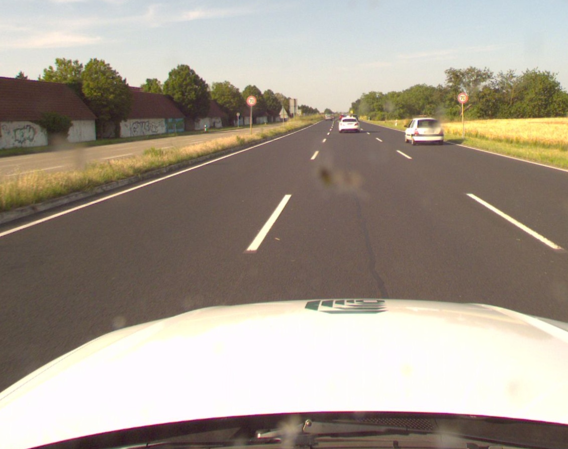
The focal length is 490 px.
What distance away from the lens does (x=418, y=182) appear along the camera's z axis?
11.0 m

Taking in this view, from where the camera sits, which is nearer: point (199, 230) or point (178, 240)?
point (178, 240)

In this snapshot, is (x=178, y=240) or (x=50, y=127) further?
(x=50, y=127)

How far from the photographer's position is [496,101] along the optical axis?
69.2m

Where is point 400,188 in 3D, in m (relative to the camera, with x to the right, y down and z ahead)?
(2.49, -0.73, 10.11)

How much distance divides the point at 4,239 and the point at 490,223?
6518 mm

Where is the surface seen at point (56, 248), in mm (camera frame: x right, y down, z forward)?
(-2669, 219, 6370)

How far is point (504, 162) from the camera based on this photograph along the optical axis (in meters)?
14.7

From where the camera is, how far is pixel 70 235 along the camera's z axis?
710 cm

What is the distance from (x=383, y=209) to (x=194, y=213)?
3058mm

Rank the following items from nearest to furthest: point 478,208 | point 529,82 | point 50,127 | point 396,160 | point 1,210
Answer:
point 478,208, point 1,210, point 396,160, point 50,127, point 529,82

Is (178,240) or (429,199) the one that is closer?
(178,240)

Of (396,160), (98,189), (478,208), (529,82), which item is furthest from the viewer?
(529,82)

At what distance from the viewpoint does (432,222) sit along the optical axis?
271 inches

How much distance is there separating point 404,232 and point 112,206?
17.6ft

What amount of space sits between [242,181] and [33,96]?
44948 millimetres

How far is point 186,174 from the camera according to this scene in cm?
1373

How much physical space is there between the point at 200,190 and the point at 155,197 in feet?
3.48

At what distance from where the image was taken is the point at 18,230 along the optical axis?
7.41 metres

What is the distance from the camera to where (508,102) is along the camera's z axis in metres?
66.4

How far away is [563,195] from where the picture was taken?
872 centimetres

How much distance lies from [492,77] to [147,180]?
67412 mm

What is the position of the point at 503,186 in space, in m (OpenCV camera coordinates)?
(4.69, -0.75, 9.96)
